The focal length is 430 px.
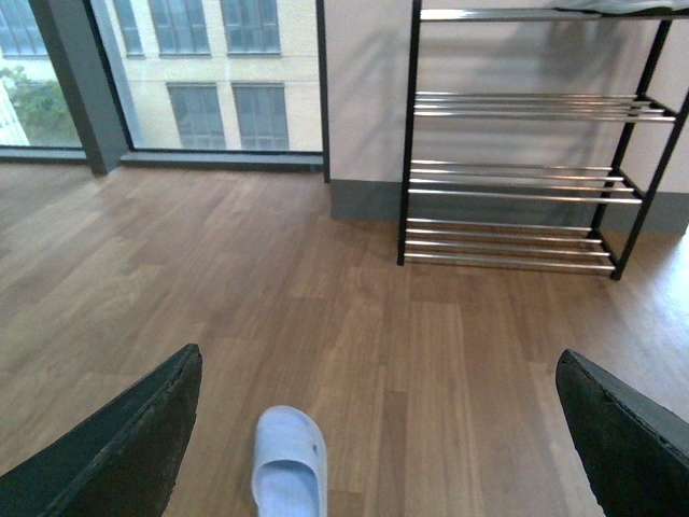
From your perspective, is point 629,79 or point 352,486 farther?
point 629,79

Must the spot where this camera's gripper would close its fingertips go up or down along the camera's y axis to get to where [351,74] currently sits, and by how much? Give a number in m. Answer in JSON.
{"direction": "up", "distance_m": 0.486}

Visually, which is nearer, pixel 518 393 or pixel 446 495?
pixel 446 495

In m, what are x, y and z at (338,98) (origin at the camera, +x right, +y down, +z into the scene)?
(-0.016, -0.419, 1.085)

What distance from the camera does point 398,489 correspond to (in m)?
0.590

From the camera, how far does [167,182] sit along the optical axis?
156.6cm

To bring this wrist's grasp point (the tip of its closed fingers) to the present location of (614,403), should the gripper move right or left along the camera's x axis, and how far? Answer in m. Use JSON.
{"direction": "right", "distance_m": 0.042}

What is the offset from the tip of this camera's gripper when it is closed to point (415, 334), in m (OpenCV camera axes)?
(0.130, 0.117, 0.744)

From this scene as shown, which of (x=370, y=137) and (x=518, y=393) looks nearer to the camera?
(x=518, y=393)

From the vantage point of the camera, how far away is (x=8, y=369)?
0.788 m

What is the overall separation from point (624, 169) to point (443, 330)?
679 millimetres

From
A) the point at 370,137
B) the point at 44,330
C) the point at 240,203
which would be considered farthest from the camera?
the point at 240,203

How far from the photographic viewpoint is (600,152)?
1.076m

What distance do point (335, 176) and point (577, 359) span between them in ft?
3.754

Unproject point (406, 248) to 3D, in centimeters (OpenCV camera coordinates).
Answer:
(16.2, -4.0, 113.3)

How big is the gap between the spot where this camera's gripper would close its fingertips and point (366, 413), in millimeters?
634

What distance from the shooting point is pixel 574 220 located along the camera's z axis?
1.193m

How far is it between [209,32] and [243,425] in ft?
5.024

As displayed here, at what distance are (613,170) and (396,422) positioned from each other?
2.876 ft

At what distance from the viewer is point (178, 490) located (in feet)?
1.961

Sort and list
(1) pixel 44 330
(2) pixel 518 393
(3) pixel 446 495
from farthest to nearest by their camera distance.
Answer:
(1) pixel 44 330, (2) pixel 518 393, (3) pixel 446 495

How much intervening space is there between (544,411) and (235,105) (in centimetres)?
159.2

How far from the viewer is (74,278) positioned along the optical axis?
1030 millimetres

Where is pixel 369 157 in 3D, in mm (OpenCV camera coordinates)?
(67, -286, 1159)

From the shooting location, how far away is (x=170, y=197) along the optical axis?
144.7cm

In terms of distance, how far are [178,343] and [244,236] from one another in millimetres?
432

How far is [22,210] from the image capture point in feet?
4.499
